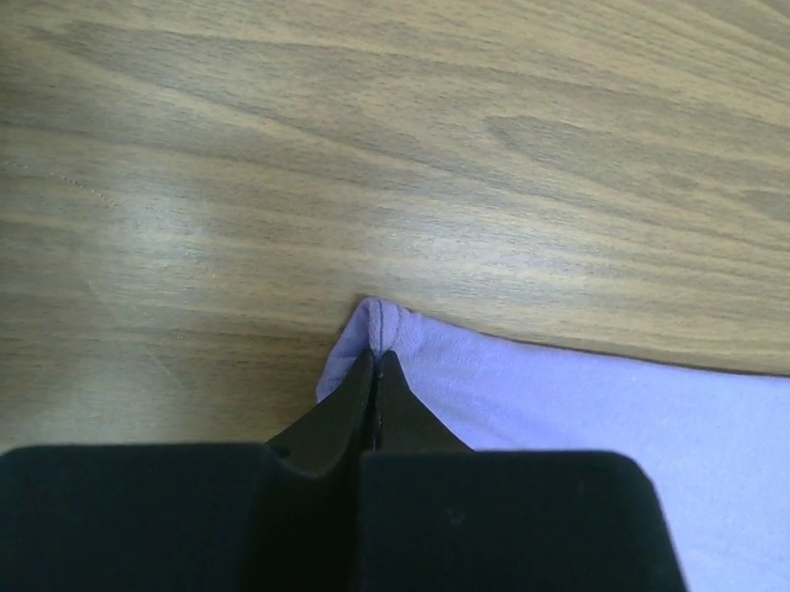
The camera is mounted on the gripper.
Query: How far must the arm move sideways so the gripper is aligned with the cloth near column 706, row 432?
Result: Right 0.138 meters
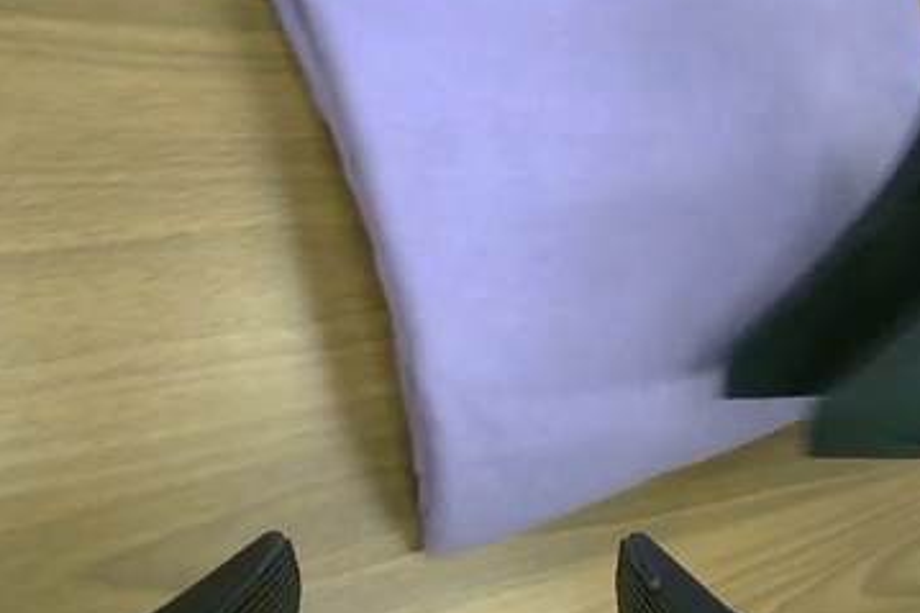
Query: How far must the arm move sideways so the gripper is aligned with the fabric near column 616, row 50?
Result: Right 0.042 meters
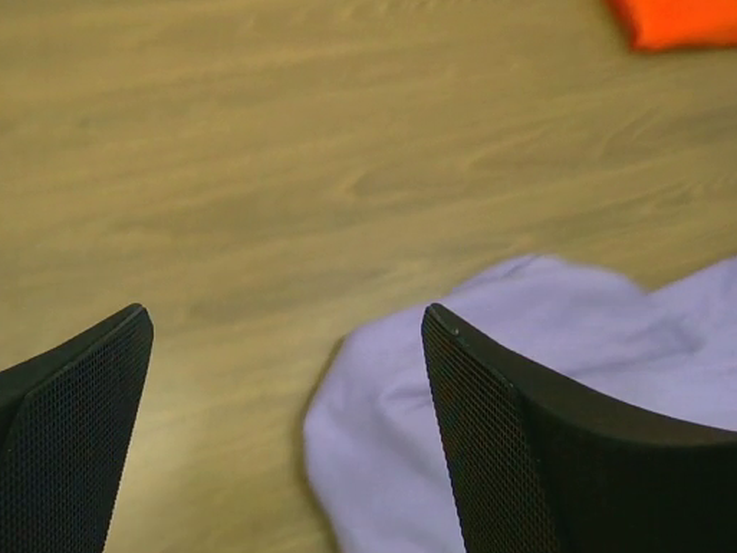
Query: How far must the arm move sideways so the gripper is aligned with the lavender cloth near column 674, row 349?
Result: Right 0.303 meters
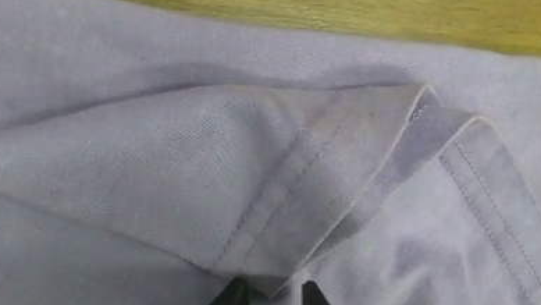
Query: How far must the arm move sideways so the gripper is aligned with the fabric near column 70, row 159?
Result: Left 0.043 meters
